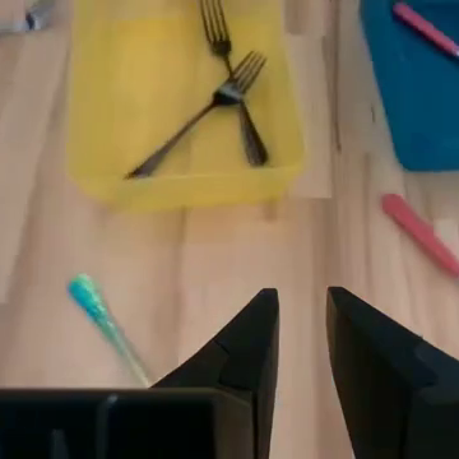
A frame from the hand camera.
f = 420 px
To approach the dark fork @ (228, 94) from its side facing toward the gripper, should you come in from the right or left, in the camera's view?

right

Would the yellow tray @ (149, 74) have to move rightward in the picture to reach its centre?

yes

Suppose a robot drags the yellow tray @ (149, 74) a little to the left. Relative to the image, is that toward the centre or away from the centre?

away from the centre

